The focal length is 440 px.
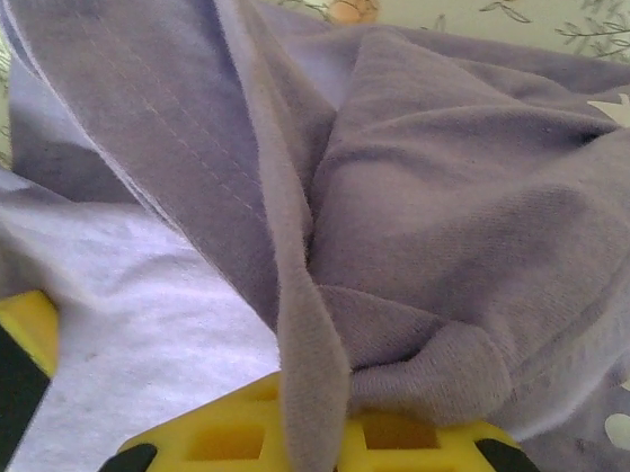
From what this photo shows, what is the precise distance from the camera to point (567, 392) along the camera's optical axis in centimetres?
10.1

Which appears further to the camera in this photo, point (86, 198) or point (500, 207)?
point (86, 198)

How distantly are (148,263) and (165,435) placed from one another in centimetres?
11.8

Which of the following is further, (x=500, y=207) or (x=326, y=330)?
(x=500, y=207)

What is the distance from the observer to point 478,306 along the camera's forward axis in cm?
9.0

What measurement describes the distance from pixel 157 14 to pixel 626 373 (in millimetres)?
216

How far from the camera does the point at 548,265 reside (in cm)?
9.2

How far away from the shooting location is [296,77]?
160mm

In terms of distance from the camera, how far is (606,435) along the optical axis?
171 millimetres

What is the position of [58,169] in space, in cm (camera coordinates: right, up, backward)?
(-11.2, 2.9, -18.7)

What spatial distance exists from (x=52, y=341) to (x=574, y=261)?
0.19 m

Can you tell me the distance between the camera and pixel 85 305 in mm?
191

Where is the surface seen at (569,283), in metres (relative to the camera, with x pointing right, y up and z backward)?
(0.053, -0.010, -0.092)

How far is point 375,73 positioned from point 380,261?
0.291 ft

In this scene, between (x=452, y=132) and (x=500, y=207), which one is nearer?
(x=500, y=207)

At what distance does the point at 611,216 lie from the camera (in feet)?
0.32

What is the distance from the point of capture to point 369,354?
8.6 cm
